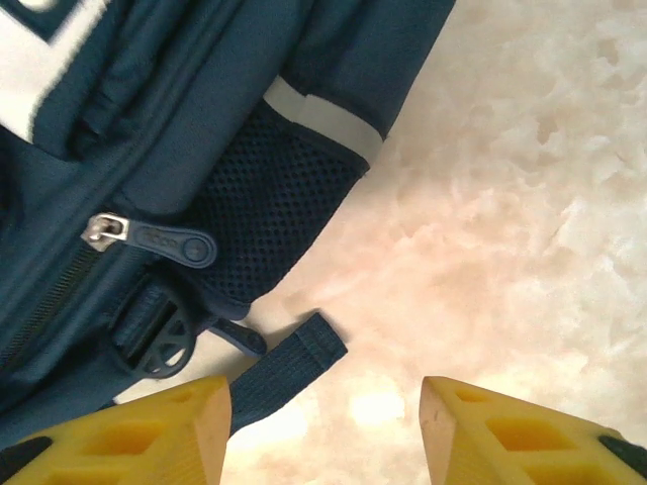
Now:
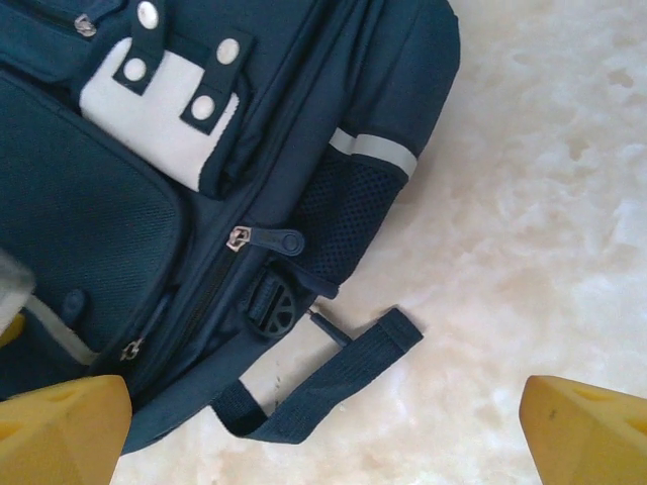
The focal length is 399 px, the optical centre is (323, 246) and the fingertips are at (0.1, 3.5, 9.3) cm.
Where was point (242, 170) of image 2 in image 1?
[114, 121]
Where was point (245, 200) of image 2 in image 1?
[117, 169]
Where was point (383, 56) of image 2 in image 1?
out of view
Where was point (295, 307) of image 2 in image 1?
[190, 336]
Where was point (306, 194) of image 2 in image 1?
[217, 169]
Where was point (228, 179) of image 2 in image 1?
[89, 131]
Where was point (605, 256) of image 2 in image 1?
[544, 257]
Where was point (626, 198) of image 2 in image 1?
[578, 197]
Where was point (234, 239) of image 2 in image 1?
[96, 234]
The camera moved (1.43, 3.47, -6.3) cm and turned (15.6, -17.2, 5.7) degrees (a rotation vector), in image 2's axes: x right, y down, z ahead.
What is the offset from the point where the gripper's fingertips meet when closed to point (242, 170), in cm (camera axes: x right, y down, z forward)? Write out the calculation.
In image 1: (114, 121)
Lens distortion: small
With the camera's turn undone = (114, 121) rotated by (-15.6, 17.2, -5.7) degrees = (250, 253)
Disparity in y = 253 - 170 = 83 px
Pixels from centre = 253 - 246 = 7 px
Depth = (focal length * move down - pixels from centre * move ahead) / disparity = (399 * 3.47 - 7 * (-6.3)) / 83 = (1384.53 - (-44.1)) / 83 = 1428.63 / 83 = 17.2 cm
Right of the camera = (x - centre x) * depth / focal length = (242 - 323) * 17.2 / 399 = -3.5 cm
Down from the camera = (y - centre y) * depth / focal length = (170 - 246) * 17.2 / 399 = -3.3 cm
Offset = (right, down, depth) - fingertips = (-3.5, -3.3, 17.2) - (0.1, 3.5, 9.3) = (-3.6, -6.8, 7.9) cm
Between the fingers? no
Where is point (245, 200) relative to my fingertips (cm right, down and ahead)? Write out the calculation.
In image 1: (117, 169)
Lens distortion: small
With the camera's turn undone = (117, 169) rotated by (-15.6, 17.2, -5.7) degrees = (253, 294)
Disparity in y = 294 - 200 = 94 px
Pixels from centre = 294 - 246 = 48 px
Depth = (focal length * move down - pixels from centre * move ahead) / disparity = (399 * 3.47 - 48 * (-6.3)) / 94 = (1384.53 - (-302.4)) / 94 = 1686.93 / 94 = 17.9 cm
Right of the camera = (x - centre x) * depth / focal length = (245 - 323) * 17.9 / 399 = -3.5 cm
Down from the camera = (y - centre y) * depth / focal length = (200 - 246) * 17.9 / 399 = -2.1 cm
Offset = (right, down, depth) - fingertips = (-3.5, -2.1, 17.9) - (0.1, 3.5, 9.3) = (-3.6, -5.6, 8.6) cm
Between the fingers? no
